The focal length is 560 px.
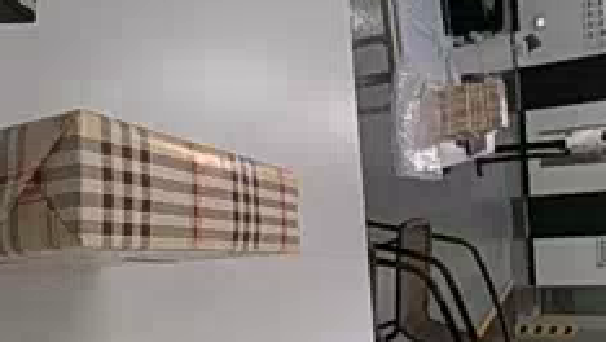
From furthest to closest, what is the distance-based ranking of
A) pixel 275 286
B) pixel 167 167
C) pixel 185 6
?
pixel 275 286, pixel 185 6, pixel 167 167

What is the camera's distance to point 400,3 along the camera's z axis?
1.11 meters

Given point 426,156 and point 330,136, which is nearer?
point 330,136

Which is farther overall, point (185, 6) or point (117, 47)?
point (185, 6)

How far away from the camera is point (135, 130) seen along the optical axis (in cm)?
13.5

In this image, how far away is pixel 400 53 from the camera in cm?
109.4

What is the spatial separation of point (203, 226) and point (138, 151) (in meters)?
0.03

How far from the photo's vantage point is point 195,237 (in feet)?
0.49

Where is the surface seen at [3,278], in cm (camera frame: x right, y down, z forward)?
(-11.6, 4.2, 21.6)

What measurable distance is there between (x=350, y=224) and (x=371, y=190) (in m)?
2.77

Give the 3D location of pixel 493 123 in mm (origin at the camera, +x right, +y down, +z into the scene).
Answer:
(406, -100, 1211)

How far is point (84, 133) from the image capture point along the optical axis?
120 mm

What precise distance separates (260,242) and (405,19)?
1033 millimetres

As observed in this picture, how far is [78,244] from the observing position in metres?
0.12

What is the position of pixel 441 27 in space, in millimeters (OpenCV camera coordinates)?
(343, -353, 1427)

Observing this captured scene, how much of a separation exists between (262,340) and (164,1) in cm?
22.4

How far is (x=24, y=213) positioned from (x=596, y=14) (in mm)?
8912

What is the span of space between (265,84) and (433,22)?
1.03 m

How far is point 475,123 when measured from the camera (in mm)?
1220

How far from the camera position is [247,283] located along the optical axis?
1.215 ft

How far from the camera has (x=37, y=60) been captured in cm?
24.0

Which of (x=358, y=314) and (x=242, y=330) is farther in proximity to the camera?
(x=358, y=314)

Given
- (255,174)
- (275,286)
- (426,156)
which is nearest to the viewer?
(255,174)
